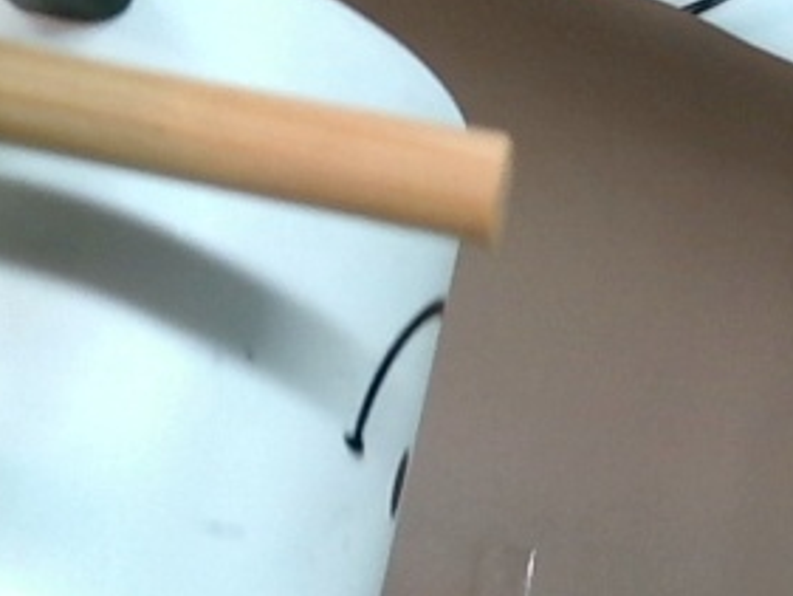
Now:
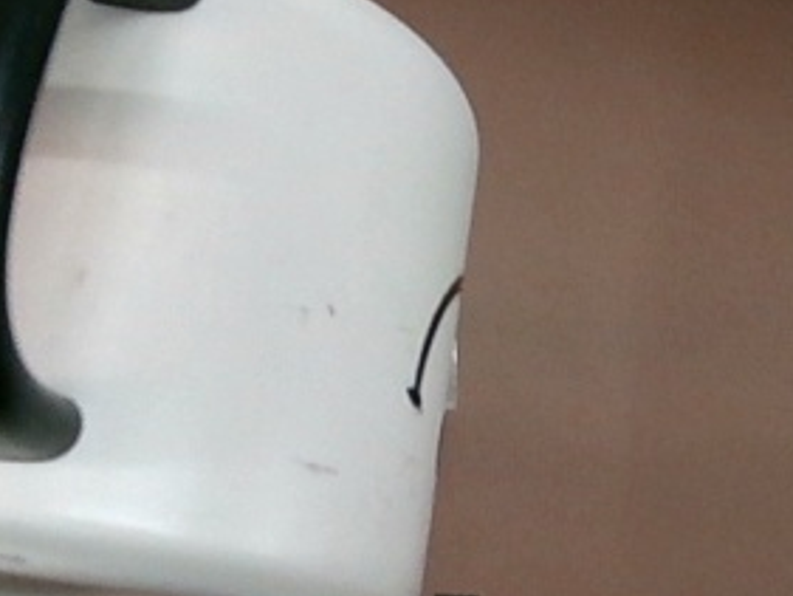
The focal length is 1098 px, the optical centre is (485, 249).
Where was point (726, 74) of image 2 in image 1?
out of view
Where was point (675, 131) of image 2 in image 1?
[783, 364]
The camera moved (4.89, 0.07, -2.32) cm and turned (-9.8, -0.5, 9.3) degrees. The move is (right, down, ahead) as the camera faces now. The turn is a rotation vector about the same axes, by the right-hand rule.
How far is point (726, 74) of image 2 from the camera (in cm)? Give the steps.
Match in image 1: out of view, so can't triangulate
Estimated depth ≈ 53.1 cm
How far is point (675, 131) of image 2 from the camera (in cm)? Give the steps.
Match in image 1: (783, 364)
Lens distortion: small
Without the rotation = (783, 364) rotated by (9.8, 0.5, -9.3) degrees = (793, 126)
Disparity in x = 793 − 675 = 118 px
Pixels from centre = 793 − 485 = 308 px
Depth = (focal length × move right − pixels from centre × move ahead) / disparity = (1098 × 4.89 − 308 × (-2.32)) / 118 = (5369.22 − (-714.56)) / 118 = 6083.78 / 118 = 51.6 cm
